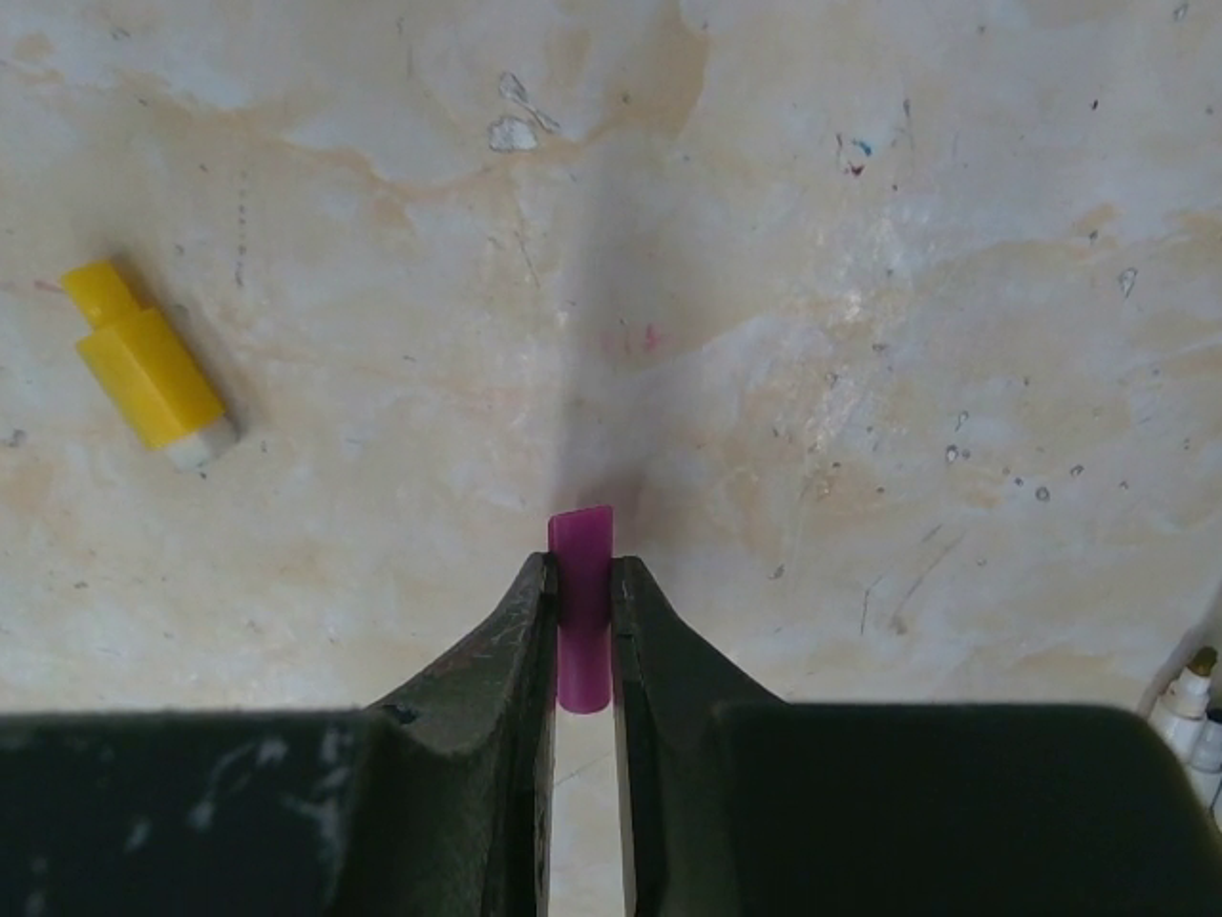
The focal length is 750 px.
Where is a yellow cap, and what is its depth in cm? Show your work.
Position in the image: (134, 352)
Endpoints: (76, 269), (189, 433)
Size in the image = √((189 - 76)² + (433 - 269)²) = 199 px
Real size ≈ 3.5 cm
Distance from the camera = focal length · real size / size in the image = 750 · 3.5 / 199 = 13.2 cm
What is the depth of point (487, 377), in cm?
14.7
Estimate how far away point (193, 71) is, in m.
0.13
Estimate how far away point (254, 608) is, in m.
0.17
